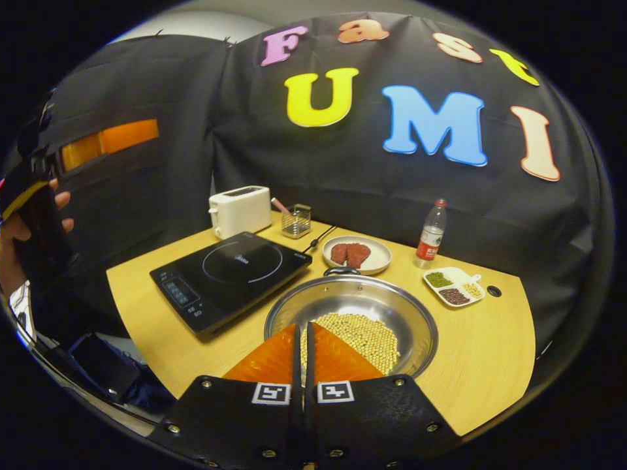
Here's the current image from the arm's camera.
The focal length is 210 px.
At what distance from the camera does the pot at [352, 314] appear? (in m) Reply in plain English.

The depth of the pot at [352, 314] is 0.359 meters.

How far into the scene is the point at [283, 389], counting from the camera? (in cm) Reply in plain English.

The distance between the lens and the point at [283, 389] is 5.9 centimeters.

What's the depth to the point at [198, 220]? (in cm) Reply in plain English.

The point at [198, 220] is at a depth of 109.5 centimeters.

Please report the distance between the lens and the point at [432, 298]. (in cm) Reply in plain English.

Measured from the camera, the point at [432, 298] is 41.4 centimeters away.

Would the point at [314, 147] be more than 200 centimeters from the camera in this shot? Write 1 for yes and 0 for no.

0

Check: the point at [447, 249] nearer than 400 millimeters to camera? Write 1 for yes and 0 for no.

0

